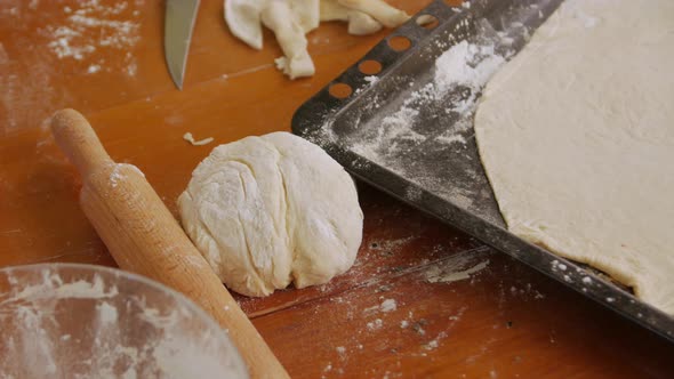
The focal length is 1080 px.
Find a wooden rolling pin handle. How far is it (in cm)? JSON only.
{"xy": [79, 142], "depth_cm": 94.6}
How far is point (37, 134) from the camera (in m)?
1.081
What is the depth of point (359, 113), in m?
1.030
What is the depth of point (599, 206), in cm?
95.0
